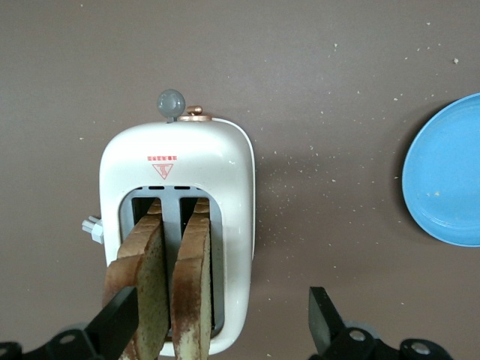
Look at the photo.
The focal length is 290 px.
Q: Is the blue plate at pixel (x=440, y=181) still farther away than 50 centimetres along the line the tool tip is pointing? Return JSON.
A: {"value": false}
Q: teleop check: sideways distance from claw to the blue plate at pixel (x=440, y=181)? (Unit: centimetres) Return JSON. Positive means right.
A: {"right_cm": 27.1}
